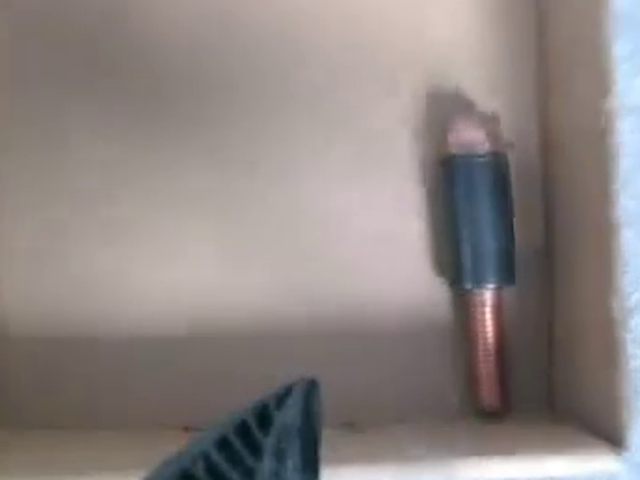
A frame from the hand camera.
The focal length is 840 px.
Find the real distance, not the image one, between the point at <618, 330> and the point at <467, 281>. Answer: 1.6 in
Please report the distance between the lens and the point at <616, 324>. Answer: 7.1 in
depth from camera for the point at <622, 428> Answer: 6.9 in
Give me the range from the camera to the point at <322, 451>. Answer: 7.4 in
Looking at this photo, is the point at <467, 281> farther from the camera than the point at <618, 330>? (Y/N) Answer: Y
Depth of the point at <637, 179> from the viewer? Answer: 8.8 in
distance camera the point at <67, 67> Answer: 9.0 in
